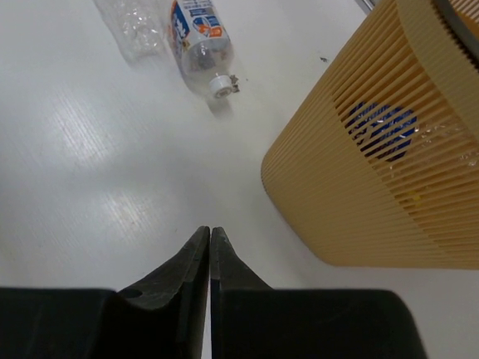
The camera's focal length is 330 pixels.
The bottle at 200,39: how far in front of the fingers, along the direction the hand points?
approximately 324 mm
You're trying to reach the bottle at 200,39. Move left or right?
left
